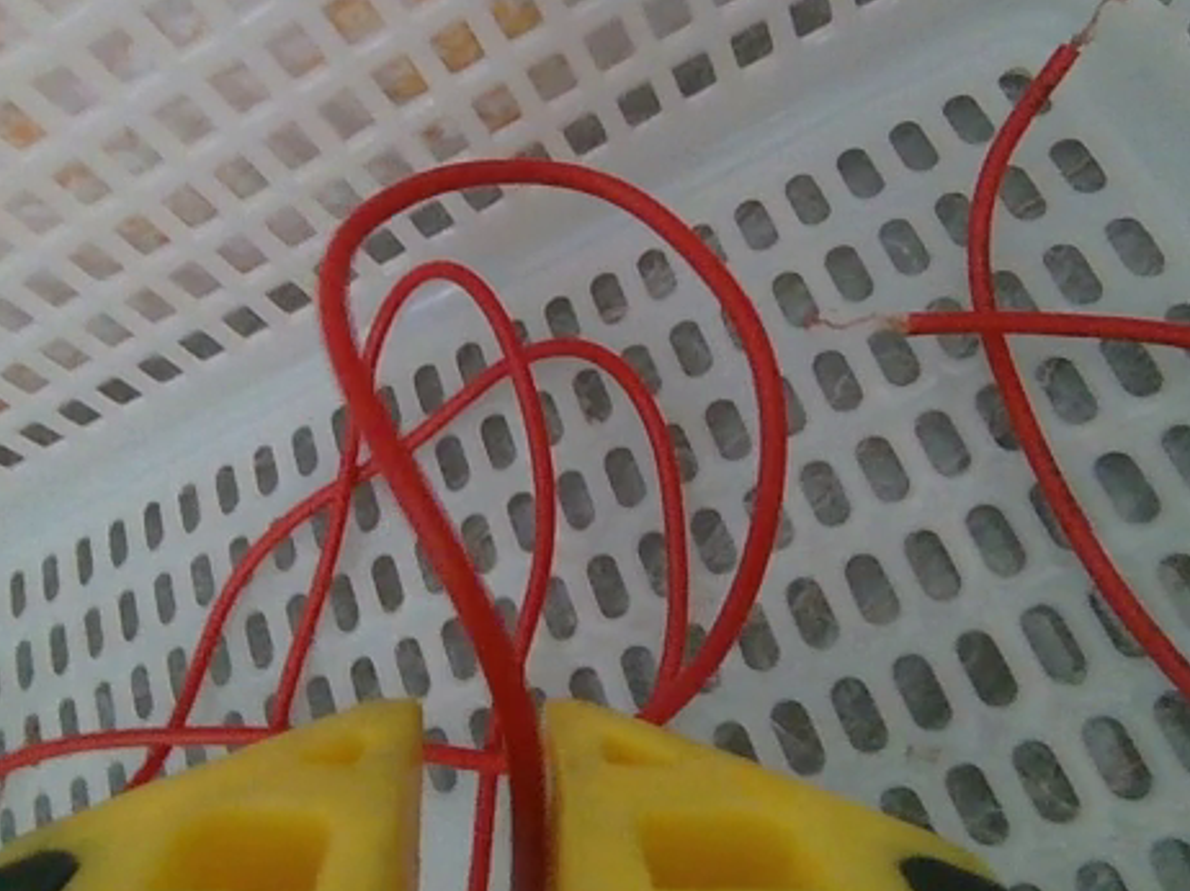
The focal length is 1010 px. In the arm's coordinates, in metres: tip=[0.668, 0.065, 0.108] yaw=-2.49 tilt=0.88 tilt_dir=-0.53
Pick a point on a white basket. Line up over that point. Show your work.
White basket: at (6, 166)
Going straight down, the gripper lands at: (684, 739)
Gap right in the image ≈ -0.085 m
Gap up in the image ≈ 0.086 m
Image right, in the arm's axes = (cos(yaw), sin(yaw)) = (cos(-2.49), sin(-2.49)) = (-0.795, -0.606)
Image up, in the arm's axes = (-sin(yaw), cos(yaw)) = (0.606, -0.795)
Move = gap right × image right + gap up × image up = -0.085 × (-0.795, -0.606) + 0.086 × (0.606, -0.795) = (0.120, -0.017) m
Target = tip + move = (0.668, 0.065) + (0.120, -0.017) = (0.788, 0.048) m
Length of the move = √(0.120² + (-0.017)²) = 0.121 m
Already lined up (within 0.02 m)? 0.121 ≥ 0.02, so no
